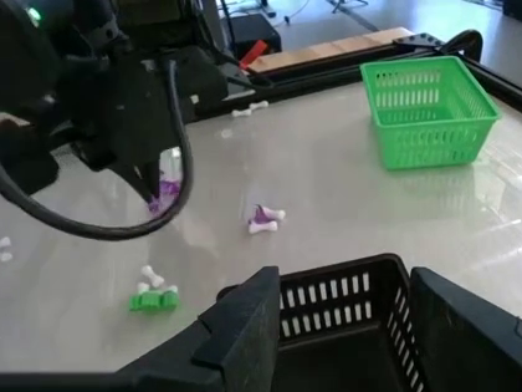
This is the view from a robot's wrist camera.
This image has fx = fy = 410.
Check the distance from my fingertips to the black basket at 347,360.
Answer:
0.160 meters
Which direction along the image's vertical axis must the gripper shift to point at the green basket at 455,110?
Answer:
up
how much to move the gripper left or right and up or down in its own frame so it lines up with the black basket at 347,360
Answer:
right 0.009 meters / down 0.116 meters
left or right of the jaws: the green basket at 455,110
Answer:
right
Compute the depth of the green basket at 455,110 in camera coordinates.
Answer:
0.455 meters
